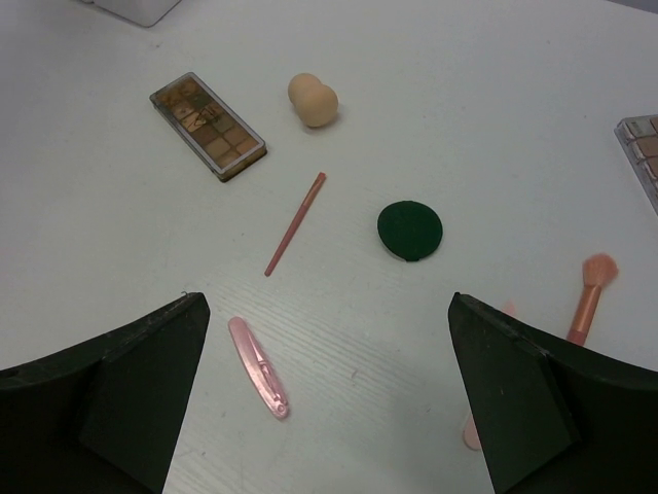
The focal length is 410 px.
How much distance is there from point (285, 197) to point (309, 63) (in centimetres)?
16.2

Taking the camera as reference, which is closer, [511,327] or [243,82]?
[511,327]

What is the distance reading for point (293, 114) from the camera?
38.6 cm

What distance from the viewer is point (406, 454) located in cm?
25.9

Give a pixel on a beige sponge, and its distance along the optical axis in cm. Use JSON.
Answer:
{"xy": [313, 100], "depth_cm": 35.1}

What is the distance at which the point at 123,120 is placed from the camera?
15.54 inches

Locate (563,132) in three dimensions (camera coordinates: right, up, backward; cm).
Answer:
(21.5, 10.2, -36.2)

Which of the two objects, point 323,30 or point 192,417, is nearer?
point 192,417

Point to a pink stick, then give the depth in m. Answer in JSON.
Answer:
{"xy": [258, 366], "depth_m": 0.284}

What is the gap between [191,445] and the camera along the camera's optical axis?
26.8 cm

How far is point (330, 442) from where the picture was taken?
0.264 metres

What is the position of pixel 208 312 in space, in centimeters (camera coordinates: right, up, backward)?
(-4.4, -2.5, -15.3)

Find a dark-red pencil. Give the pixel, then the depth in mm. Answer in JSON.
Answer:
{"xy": [296, 223], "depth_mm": 333}

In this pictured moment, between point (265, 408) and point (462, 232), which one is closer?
point (265, 408)

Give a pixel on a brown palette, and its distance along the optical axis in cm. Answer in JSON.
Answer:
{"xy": [208, 125], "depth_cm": 37.9}

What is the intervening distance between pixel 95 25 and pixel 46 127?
15.1 centimetres

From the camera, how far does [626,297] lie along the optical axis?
29.4 centimetres

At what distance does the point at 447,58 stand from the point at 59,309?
42.1cm

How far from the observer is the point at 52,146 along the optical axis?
38.6 centimetres

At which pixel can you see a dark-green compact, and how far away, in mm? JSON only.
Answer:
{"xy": [410, 230], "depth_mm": 320}

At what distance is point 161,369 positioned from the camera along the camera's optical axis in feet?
0.363

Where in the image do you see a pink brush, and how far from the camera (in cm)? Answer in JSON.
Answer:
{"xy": [590, 293], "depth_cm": 29.0}

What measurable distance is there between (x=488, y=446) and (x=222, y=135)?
1.101 feet
